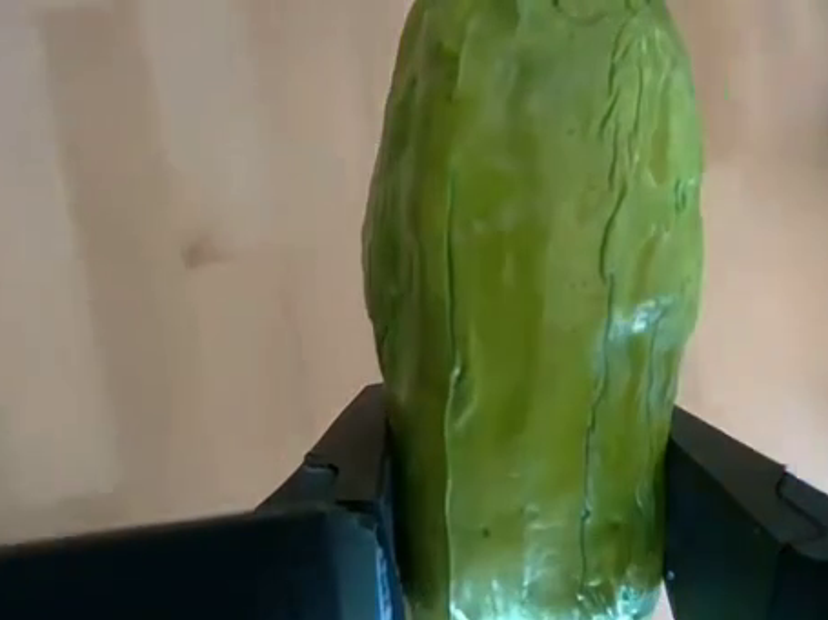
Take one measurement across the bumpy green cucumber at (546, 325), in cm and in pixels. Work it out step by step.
Real span ≈ 4.3 cm
Endpoints: (373, 325), (694, 325)
Span in the image = 694 - 373 = 321 px
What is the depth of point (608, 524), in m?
0.081
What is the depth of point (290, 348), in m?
0.286
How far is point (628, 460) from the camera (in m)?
0.080
